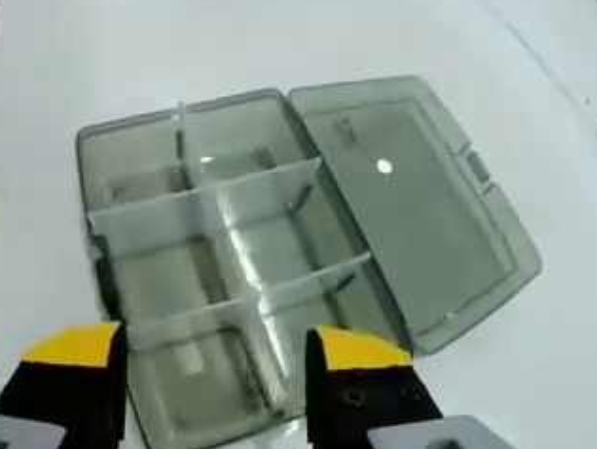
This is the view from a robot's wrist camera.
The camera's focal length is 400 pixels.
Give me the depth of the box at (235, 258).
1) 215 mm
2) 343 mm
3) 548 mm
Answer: 1
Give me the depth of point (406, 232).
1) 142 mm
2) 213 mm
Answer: 2
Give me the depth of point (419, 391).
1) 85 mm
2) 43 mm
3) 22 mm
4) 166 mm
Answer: 1
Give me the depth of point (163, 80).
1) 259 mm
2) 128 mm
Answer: 1
